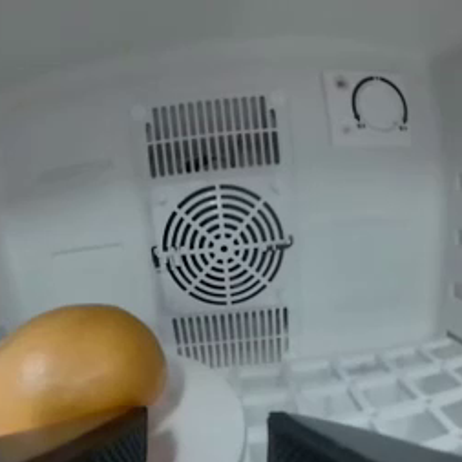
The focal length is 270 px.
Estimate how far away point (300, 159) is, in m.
0.167
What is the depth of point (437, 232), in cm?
17.3
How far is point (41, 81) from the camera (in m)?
0.152
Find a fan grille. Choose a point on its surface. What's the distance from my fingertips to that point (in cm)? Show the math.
Where the fingertips would meet: at (193, 403), depth ≈ 10.7 cm
Fan grille: at (221, 241), depth ≈ 17.7 cm
Forward = object depth - fingertip depth = 17.7 - 10.7 = 7.0 cm
Right of the fingertips ≈ 1.5 cm
Down from the fingertips ≈ -7.4 cm
Total distance = √(forward² + right² + down²) = √(7.0² + 1.5² + (-7.4)²) = 10.3 cm
